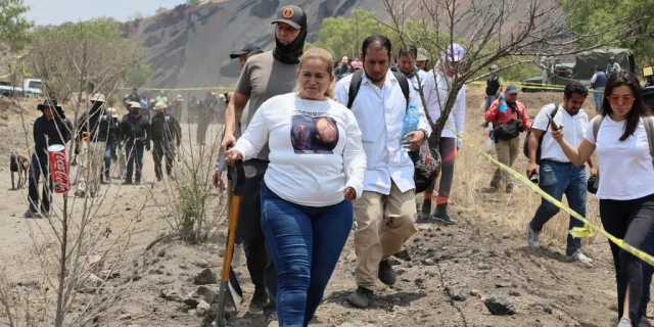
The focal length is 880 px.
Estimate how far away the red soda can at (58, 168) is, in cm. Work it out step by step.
Endpoints: (55, 144), (61, 193)
Physical span ≈ 36.5 cm
Apparent span = √((61 - 55)² + (193 - 144)²) = 49 px
Distance = focal length · physical span / apparent span = 880 · 36.5 / 49 = 655.5 cm
